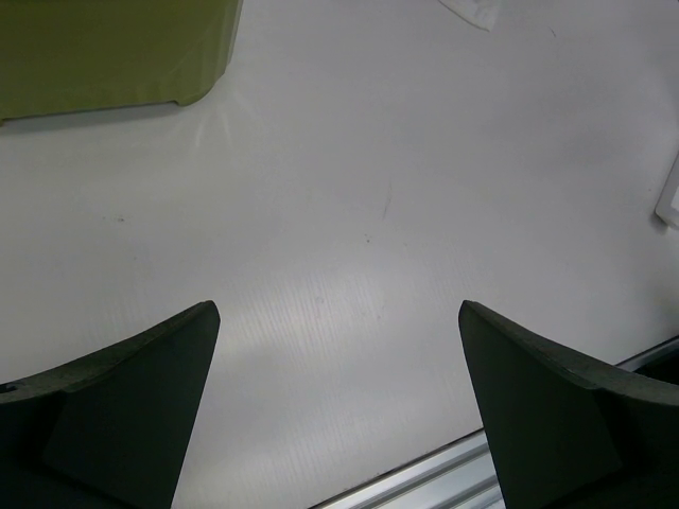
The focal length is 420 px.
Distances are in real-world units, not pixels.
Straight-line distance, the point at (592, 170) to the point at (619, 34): 23.3 cm.
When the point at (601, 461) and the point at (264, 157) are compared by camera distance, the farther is the point at (264, 157).
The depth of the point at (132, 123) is 34.9 cm.
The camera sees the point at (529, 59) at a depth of 51.5 cm.
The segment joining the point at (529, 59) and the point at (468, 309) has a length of 49.7 cm.
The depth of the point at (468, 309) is 14.3 cm.
